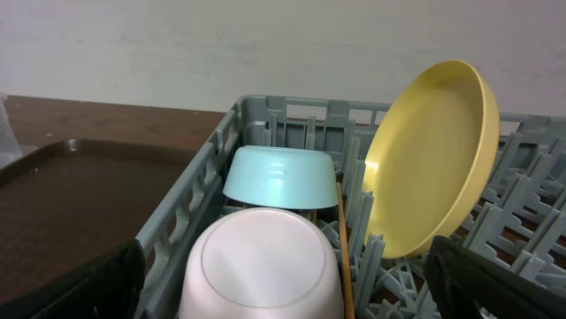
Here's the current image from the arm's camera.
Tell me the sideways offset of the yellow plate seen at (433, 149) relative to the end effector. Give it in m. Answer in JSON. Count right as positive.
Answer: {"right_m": 0.14}
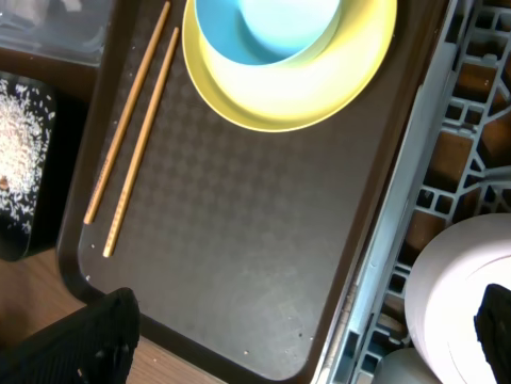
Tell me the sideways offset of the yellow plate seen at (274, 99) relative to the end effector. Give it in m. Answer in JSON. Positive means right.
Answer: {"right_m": -0.03}
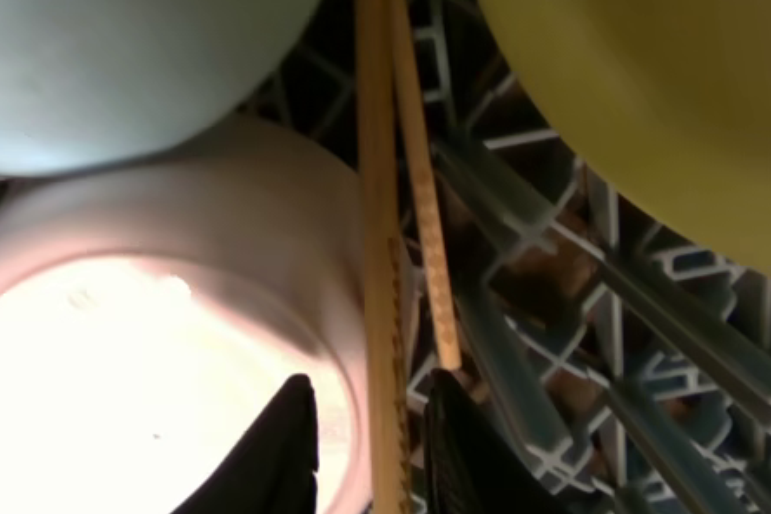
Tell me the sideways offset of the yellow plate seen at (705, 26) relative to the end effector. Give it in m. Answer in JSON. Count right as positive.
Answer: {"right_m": 0.07}
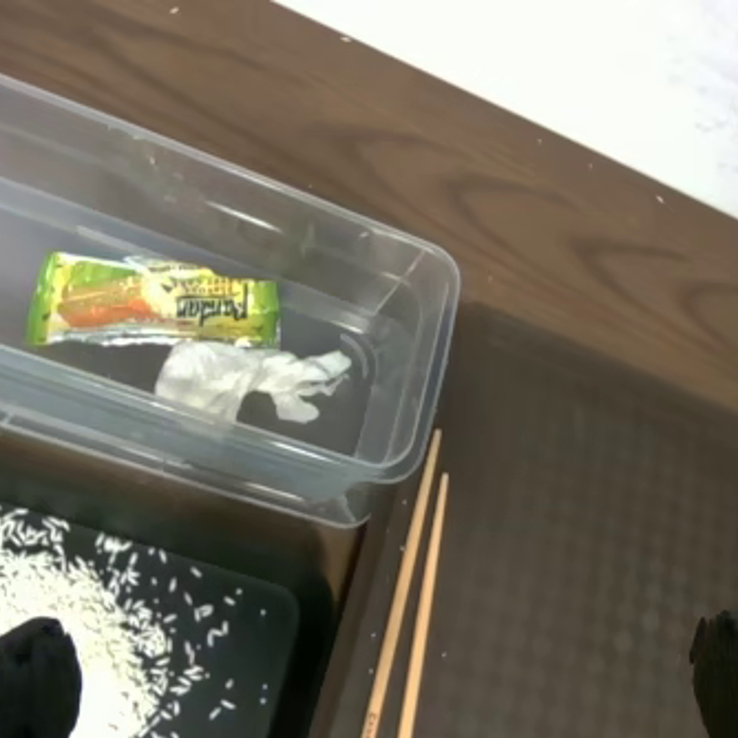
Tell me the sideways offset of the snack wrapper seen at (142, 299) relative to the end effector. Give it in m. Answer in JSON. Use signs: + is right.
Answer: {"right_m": -0.14}
